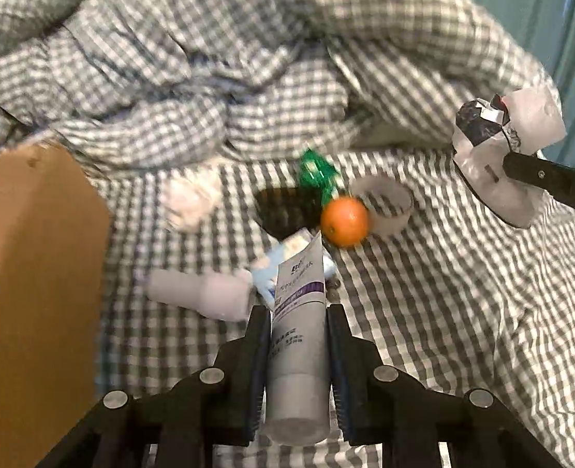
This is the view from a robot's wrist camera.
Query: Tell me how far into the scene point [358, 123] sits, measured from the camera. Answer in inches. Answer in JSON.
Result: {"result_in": 17}
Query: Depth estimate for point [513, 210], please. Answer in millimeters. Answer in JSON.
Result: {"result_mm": 187}
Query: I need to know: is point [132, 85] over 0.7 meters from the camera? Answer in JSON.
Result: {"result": false}
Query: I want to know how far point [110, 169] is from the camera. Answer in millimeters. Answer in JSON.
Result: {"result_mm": 402}
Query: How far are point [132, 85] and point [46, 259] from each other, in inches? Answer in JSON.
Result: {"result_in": 11}
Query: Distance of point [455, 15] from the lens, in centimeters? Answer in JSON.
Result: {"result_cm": 25}
